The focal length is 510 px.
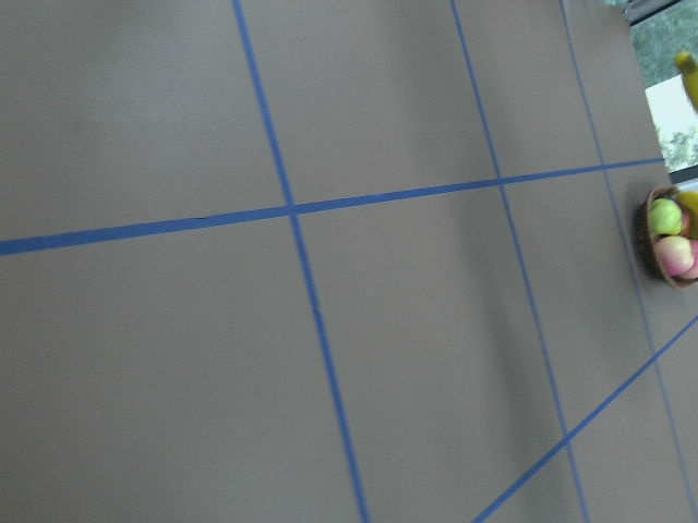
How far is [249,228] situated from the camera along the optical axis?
0.470 m

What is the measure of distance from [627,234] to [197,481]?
0.976 m

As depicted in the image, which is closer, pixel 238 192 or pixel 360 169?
pixel 238 192

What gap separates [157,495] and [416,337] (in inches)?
12.43

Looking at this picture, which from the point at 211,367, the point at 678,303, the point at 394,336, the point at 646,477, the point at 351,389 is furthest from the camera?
the point at 678,303

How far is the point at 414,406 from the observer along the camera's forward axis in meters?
0.563

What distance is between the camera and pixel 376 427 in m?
0.523

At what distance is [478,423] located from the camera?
62.8 centimetres

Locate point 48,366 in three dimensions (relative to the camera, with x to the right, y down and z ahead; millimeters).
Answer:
(-207, 71, 347)

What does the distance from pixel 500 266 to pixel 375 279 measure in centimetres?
24.5

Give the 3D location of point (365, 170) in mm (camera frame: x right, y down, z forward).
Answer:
(20, -108, 583)

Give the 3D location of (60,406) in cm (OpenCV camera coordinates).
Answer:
(-19.8, 9.9, 34.7)

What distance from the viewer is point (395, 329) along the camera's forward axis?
56.7 cm

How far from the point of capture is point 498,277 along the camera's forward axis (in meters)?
0.716

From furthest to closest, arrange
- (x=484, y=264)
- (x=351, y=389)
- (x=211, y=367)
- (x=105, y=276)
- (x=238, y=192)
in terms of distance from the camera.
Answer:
(x=484, y=264), (x=351, y=389), (x=238, y=192), (x=211, y=367), (x=105, y=276)

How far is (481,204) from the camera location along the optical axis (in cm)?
72.1

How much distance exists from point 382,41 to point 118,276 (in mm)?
448

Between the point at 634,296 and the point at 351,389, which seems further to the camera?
the point at 634,296

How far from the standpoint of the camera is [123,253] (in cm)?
39.3

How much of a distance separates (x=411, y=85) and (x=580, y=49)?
603 mm

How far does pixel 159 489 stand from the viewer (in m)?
0.379

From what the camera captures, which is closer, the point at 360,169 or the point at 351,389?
the point at 351,389

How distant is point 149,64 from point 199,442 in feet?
1.054
